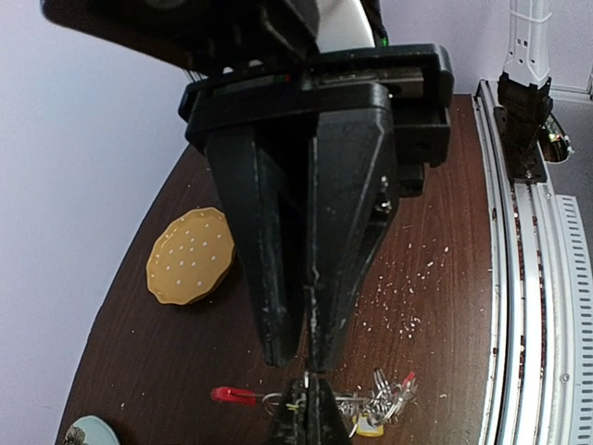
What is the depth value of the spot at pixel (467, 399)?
0.292 m
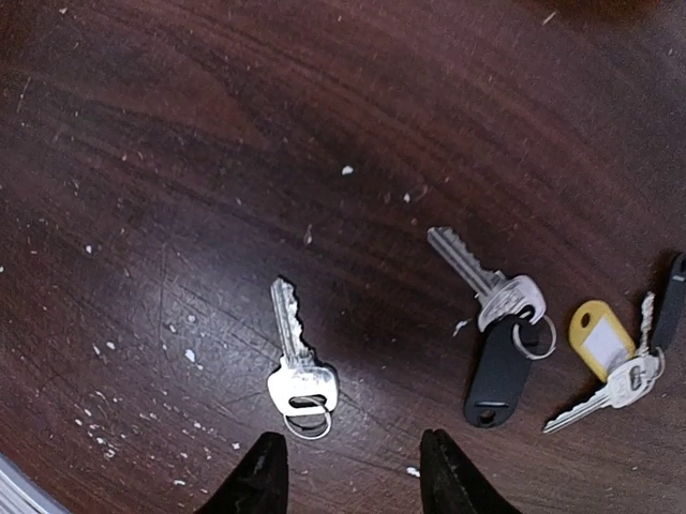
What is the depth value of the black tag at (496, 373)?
0.122 m
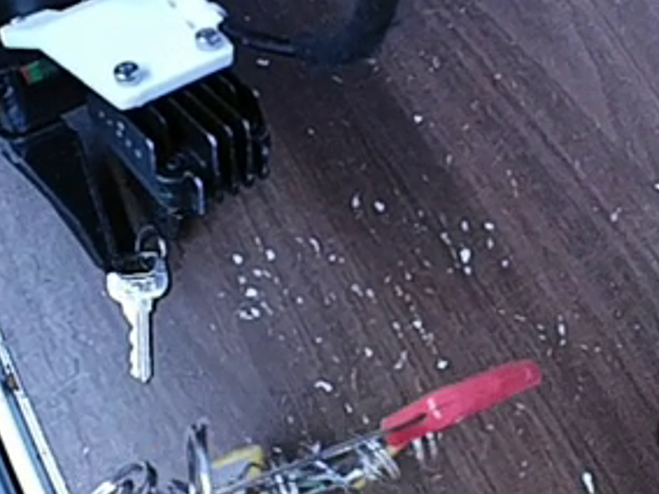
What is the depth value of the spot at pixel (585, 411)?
0.300 m
